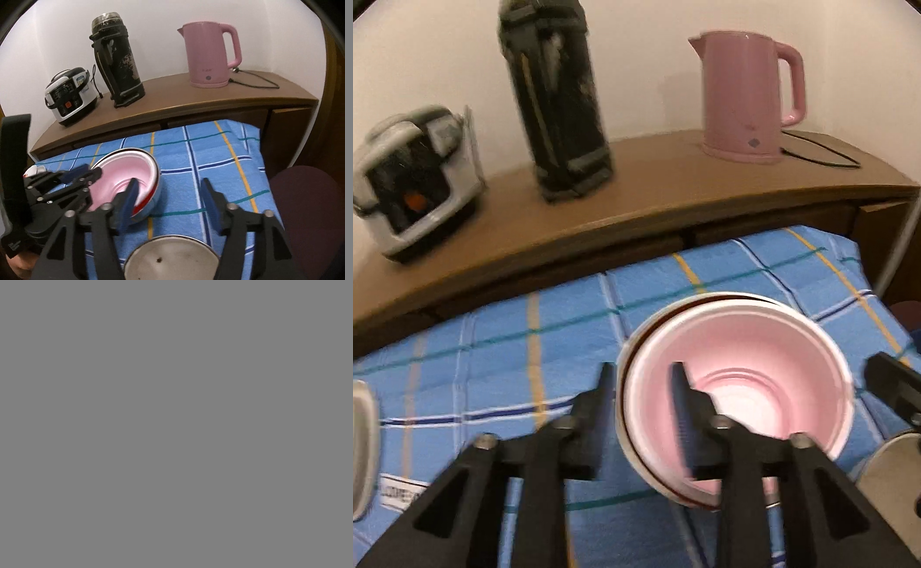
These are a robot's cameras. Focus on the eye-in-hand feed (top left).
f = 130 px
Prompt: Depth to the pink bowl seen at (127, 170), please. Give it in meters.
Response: around 0.213 meters

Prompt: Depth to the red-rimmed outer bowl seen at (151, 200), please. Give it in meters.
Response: around 0.141 meters

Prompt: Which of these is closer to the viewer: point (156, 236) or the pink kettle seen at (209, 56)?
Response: point (156, 236)

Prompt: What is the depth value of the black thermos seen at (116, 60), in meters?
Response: around 0.306 meters

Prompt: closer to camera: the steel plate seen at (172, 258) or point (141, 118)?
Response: the steel plate seen at (172, 258)

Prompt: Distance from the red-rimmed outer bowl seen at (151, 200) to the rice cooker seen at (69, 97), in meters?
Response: around 0.465 meters

